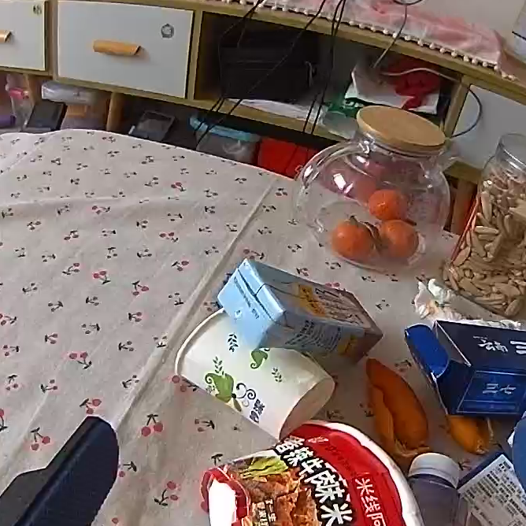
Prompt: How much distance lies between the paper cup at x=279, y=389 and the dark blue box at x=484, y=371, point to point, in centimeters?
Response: 14.3

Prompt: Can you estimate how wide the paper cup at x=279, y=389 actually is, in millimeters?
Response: 45

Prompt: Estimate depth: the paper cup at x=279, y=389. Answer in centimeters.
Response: 29.0

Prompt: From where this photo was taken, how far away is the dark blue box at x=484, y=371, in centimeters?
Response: 32.0

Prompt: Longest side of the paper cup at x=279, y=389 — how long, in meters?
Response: 0.096

